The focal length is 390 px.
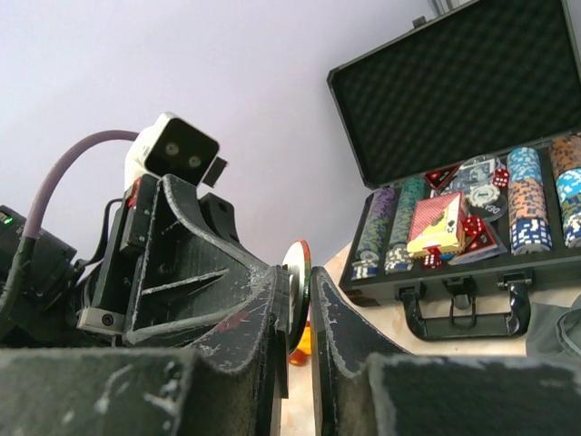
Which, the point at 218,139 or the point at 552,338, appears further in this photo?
the point at 218,139

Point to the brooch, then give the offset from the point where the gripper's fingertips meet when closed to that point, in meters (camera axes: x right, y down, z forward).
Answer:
(296, 263), offset (-0.002, -0.005, -0.003)

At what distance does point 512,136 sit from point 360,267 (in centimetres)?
28.4

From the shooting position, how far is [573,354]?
0.329 metres

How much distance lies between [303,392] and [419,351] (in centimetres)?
16.4

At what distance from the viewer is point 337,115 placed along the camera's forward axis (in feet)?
2.234

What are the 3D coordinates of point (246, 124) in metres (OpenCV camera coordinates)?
(-0.070, -0.149, 0.635)

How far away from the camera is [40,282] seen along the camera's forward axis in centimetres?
24.2

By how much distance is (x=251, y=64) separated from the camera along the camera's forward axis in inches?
24.00

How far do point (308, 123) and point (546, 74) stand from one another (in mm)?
353

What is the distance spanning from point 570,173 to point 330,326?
467 millimetres

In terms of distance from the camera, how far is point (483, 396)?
0.030 meters

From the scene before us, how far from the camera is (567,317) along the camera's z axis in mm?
351

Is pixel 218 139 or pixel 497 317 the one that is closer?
pixel 497 317

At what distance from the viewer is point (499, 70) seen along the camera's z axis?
1.696ft

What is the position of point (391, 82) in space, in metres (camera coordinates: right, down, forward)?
(0.155, -0.208, 0.595)

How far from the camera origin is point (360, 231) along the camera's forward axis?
23.88 inches

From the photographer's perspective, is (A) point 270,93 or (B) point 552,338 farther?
(A) point 270,93
